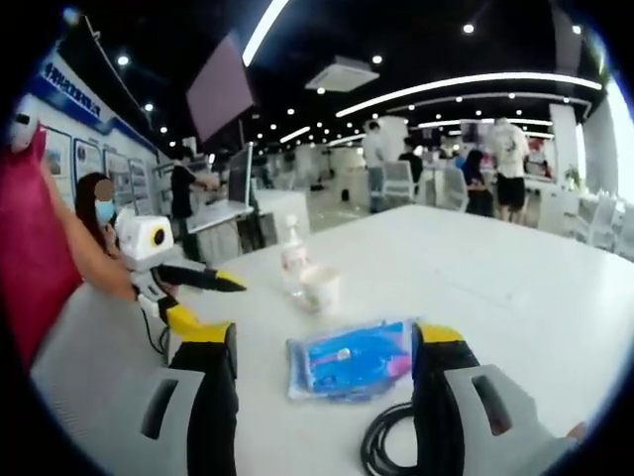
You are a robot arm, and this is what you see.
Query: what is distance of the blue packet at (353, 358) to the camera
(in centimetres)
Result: 23.1 cm.
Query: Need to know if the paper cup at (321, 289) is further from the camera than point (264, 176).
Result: No.
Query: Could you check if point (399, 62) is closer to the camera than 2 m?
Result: No.
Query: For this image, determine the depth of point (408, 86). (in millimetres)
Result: 3329 mm.
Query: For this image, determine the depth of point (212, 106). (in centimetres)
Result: 71.0 cm.
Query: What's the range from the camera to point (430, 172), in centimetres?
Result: 317.7 cm.
